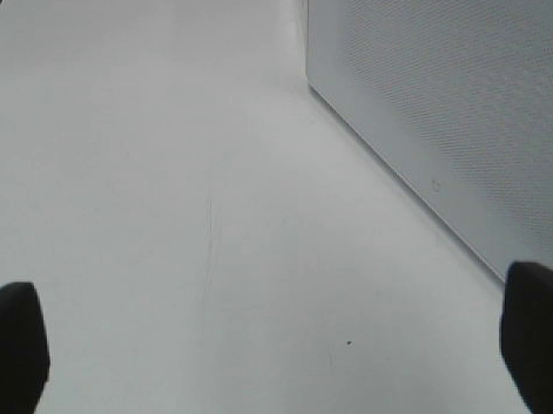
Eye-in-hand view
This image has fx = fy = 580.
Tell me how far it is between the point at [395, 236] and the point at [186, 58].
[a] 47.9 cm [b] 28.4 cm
b

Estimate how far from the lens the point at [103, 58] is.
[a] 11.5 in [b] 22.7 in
b

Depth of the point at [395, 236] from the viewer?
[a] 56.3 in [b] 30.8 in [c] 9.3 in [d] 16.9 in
d

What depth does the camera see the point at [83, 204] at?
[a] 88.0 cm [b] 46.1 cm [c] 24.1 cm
b

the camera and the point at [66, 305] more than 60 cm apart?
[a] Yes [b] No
b

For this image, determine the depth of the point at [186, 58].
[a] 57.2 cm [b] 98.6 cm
a

